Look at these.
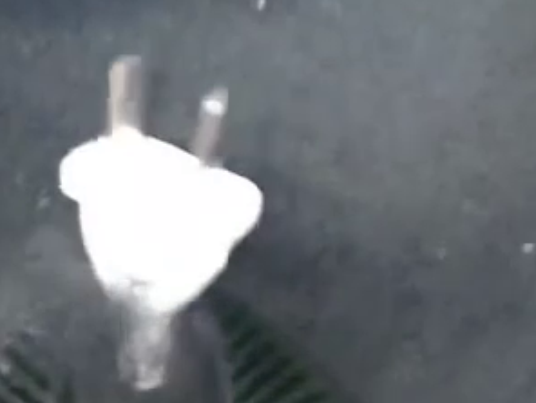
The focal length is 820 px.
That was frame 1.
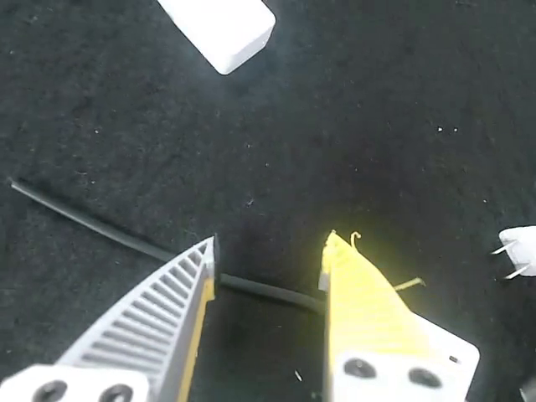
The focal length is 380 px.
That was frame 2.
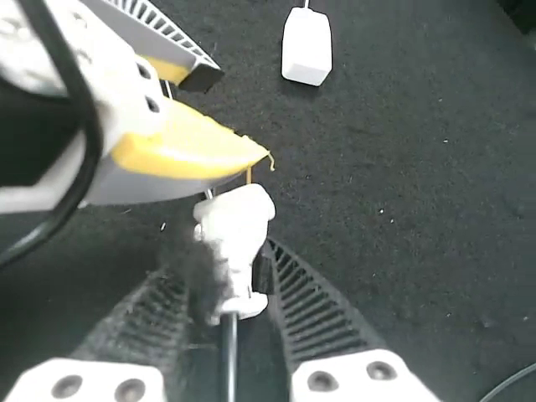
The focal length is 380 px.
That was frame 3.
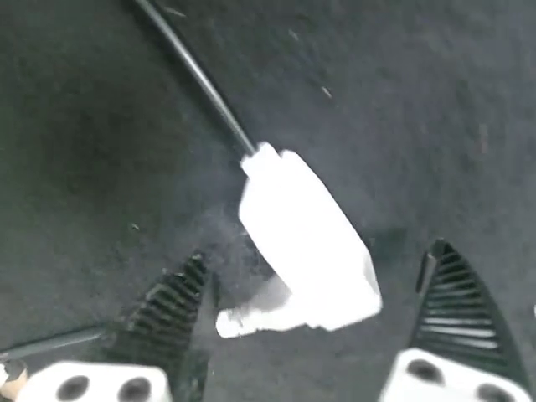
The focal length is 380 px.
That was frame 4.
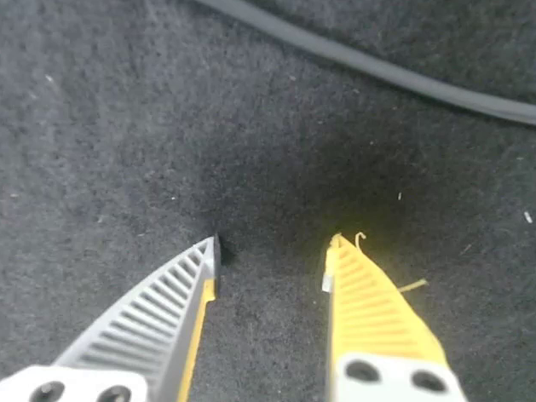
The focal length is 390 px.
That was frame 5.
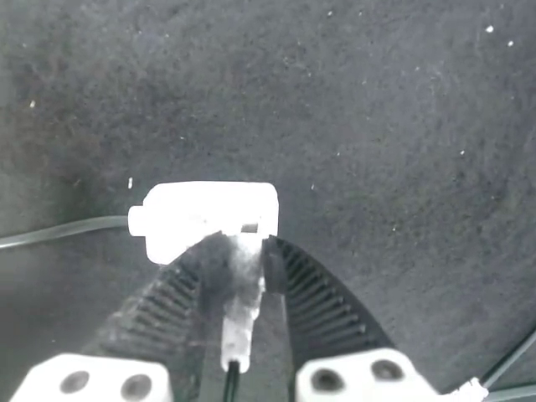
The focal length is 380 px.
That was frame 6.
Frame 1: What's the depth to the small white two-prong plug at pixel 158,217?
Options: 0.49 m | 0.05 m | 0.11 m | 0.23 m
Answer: 0.11 m
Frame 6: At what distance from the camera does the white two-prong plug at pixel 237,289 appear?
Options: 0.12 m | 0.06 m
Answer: 0.12 m
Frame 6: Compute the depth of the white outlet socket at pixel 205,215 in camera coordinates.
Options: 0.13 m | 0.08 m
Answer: 0.13 m
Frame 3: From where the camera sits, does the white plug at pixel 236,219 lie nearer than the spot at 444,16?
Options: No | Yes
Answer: Yes
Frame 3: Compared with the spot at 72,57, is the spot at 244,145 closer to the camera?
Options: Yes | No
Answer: No
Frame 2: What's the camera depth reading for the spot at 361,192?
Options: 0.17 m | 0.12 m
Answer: 0.17 m
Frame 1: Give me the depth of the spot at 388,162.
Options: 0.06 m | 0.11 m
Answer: 0.11 m
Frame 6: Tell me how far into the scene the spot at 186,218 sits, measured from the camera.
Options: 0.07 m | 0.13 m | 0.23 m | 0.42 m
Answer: 0.13 m
